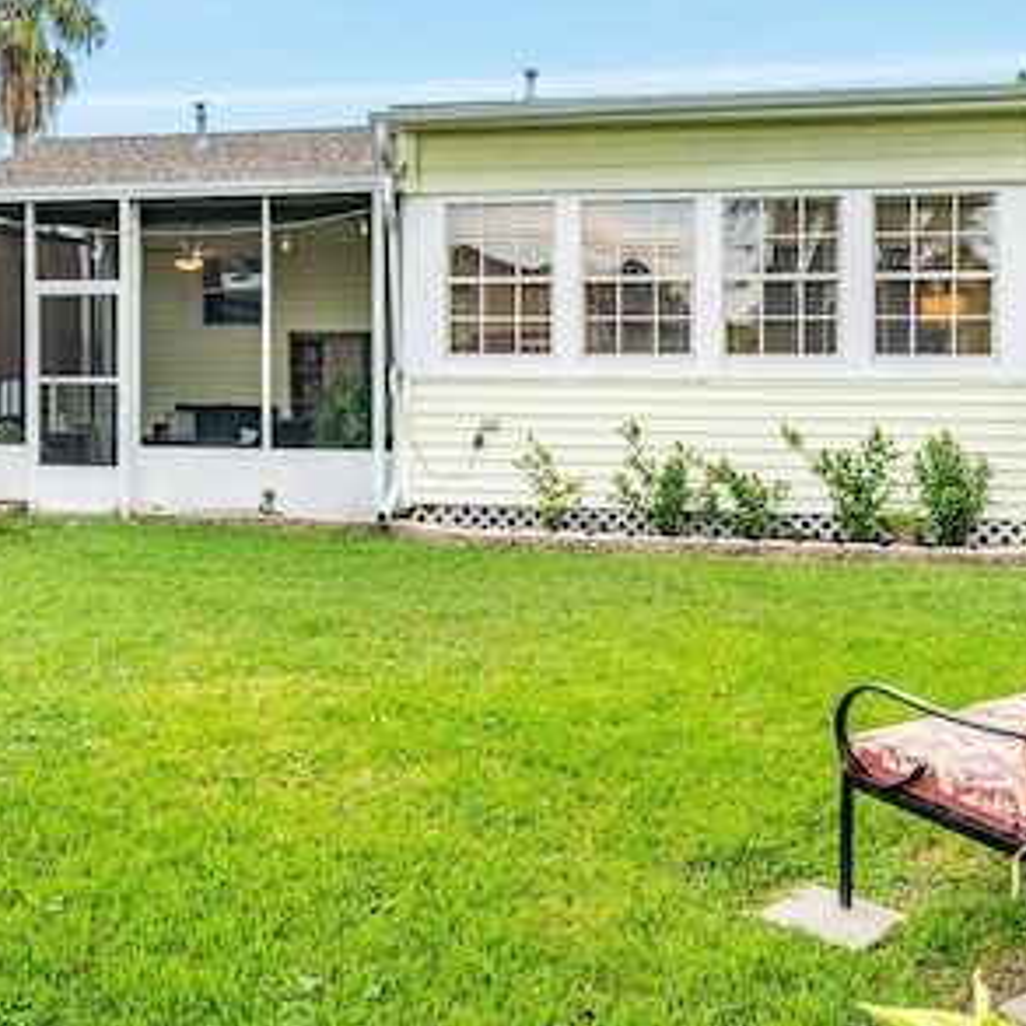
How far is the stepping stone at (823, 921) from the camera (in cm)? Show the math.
Endpoints: (759, 913), (905, 919)
Actual size: about 40.9 cm
Apparent size = sqrt((905 - 759)^2 + (919 - 913)^2) = 146 px
Focal length: about 1250 px
Depth = focal length * actual size / apparent size = 1250 * 40.9 / 146 = 350.2 cm
